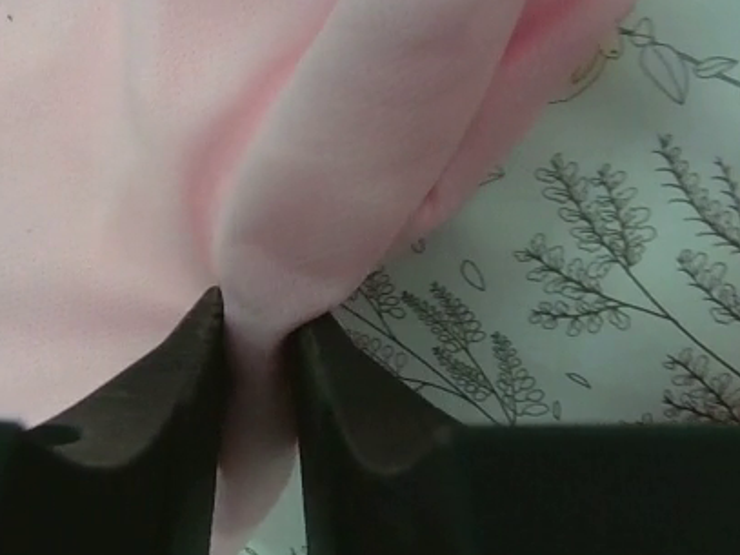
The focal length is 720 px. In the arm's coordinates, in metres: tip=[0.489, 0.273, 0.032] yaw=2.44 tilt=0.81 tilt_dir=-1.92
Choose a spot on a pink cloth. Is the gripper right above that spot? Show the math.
Pink cloth: pixel (60, 50)
Where the gripper would land: (265, 299)
Gap right in the image ≈ -0.048 m
Gap up in the image ≈ 0.054 m
Image right, in the arm's axes = (cos(yaw), sin(yaw)) = (cos(2.44), sin(2.44)) = (-0.764, 0.645)
Image up, in the arm's axes = (-sin(yaw), cos(yaw)) = (-0.645, -0.764)
Move = gap right · image right + gap up · image up = -0.048 · (-0.764, 0.645) + 0.054 · (-0.645, -0.764) = (0.002, -0.072) m
Goal = tip + move = (0.489, 0.273) + (0.002, -0.072) = (0.491, 0.201) m
Distance to move = √(0.002² + (-0.072)²) = 0.072 m
Lined up (within 0.02 m)? 0.072 ≥ 0.02, so no
